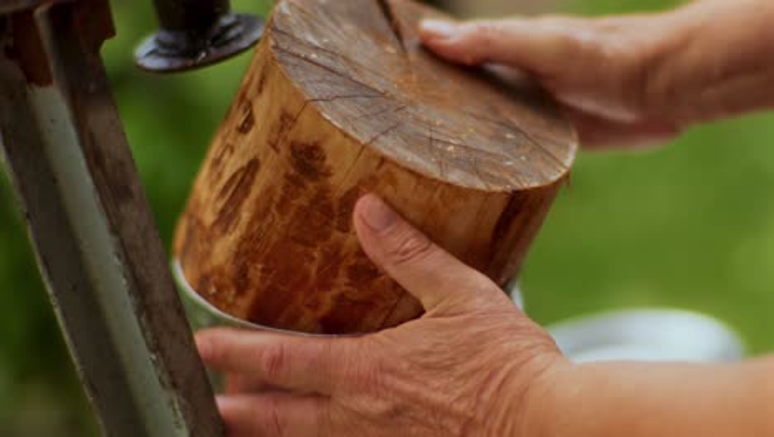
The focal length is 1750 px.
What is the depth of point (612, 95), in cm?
101.1
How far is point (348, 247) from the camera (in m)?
0.838
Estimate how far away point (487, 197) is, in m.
0.823
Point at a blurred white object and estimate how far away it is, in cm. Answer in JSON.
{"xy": [647, 336], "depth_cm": 148.1}
